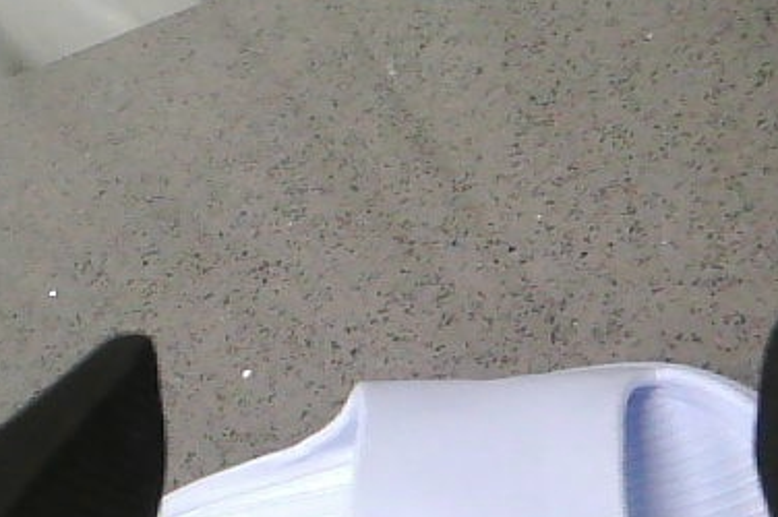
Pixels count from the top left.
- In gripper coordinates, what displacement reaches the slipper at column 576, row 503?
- 1.2 in to the right, then 4.5 in down, then 4.5 in forward
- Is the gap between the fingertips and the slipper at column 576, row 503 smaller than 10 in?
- Yes
